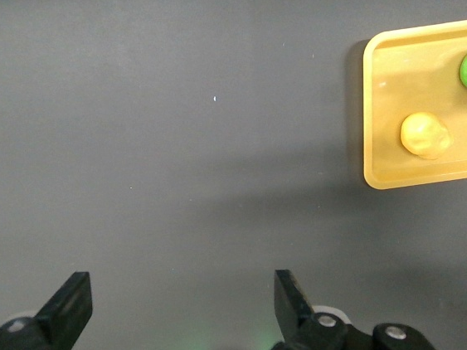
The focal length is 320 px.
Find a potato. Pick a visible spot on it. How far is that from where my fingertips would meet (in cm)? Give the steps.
Where the fingertips would meet: pixel (183, 292), depth ≈ 16.4 cm
Potato: pixel (425, 135), depth ≈ 51.8 cm
Forward = object depth − fingertip depth = 51.8 − 16.4 = 35.4 cm
Right of the fingertips ≈ 37.1 cm
Down from the fingertips ≈ -12.0 cm
Straight-line distance = √(forward² + right² + down²) = √(35.4² + 37.1² + (-12.0)²) = 52.7 cm
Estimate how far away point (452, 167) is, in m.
0.576
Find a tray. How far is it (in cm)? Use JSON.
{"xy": [376, 134], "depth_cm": 56.7}
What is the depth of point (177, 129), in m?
0.561
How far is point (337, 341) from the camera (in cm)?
9.5
